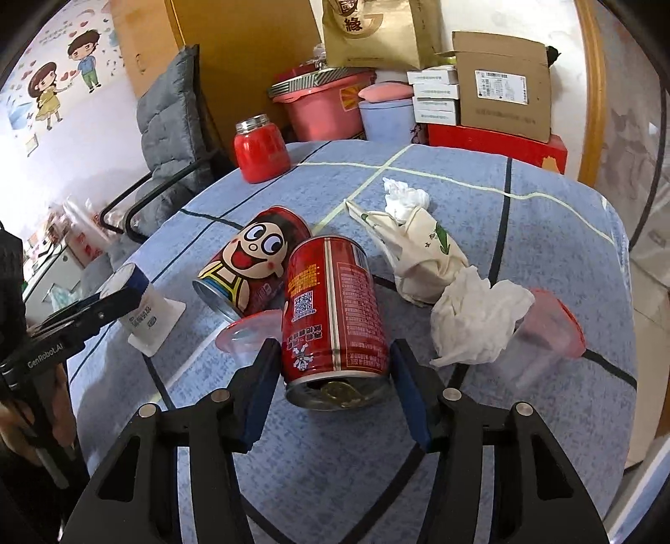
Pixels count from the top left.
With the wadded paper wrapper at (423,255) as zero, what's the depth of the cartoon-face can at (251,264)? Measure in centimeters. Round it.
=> 3
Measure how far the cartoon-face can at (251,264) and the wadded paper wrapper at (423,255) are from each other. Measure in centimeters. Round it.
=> 10
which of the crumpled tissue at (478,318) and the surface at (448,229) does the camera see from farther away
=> surface at (448,229)
